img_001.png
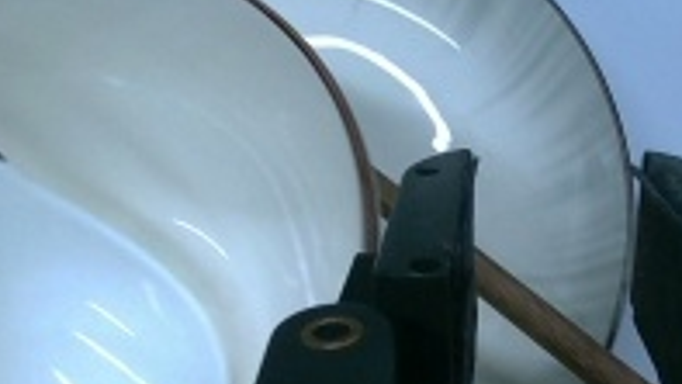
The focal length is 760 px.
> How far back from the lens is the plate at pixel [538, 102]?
About 18 centimeters.
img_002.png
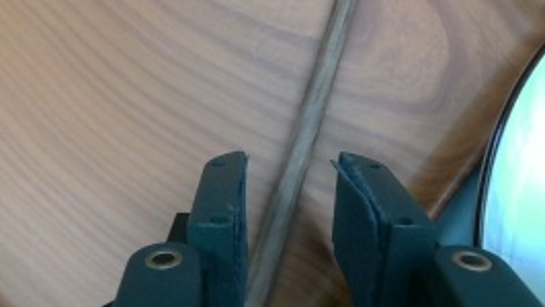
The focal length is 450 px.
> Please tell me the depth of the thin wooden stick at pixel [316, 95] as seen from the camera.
About 13 centimeters.
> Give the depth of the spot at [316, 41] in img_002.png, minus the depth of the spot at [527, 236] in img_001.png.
-4 centimeters.
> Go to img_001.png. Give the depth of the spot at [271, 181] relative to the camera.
About 16 centimeters.
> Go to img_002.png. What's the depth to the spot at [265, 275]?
About 11 centimeters.
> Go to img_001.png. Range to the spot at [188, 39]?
About 15 centimeters.
